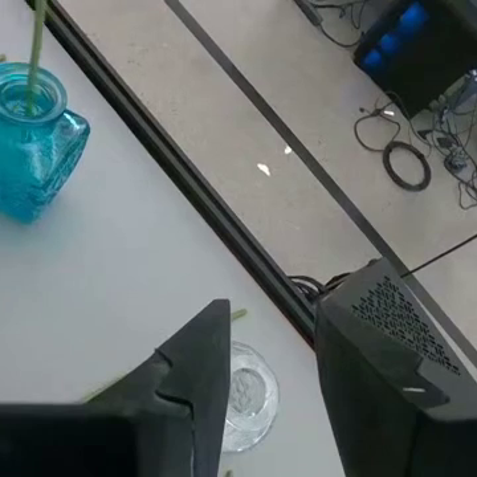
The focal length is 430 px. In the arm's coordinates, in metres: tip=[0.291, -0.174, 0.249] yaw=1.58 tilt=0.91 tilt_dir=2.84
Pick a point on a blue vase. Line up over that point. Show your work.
Blue vase: at (17, 149)
Going straight down, the gripper lands at: (119, 414)
Offset right in the picture ≈ -0.098 m
Offset up in the picture ≈ 0.141 m
Picture right, in the arm's axes = (cos(yaw), sin(yaw)) = (cos(1.58), sin(1.58)) = (-0.009, 1.000)
Picture up, in the arm's axes = (-sin(yaw), cos(yaw)) = (-1.000, -0.009)
Move = offset right × picture right + offset up × picture up = -0.098 × (-0.009, 1.000) + 0.141 × (-1.000, -0.009) = (-0.140, -0.099) m
Target = tip + move = (0.291, -0.174) + (-0.140, -0.099) = (0.151, -0.273) m
Length of the move = √((-0.140)² + (-0.099)²) = 0.171 m
Lined up to begin with (within 0.02 m)? 0.171 ≥ 0.02, so no
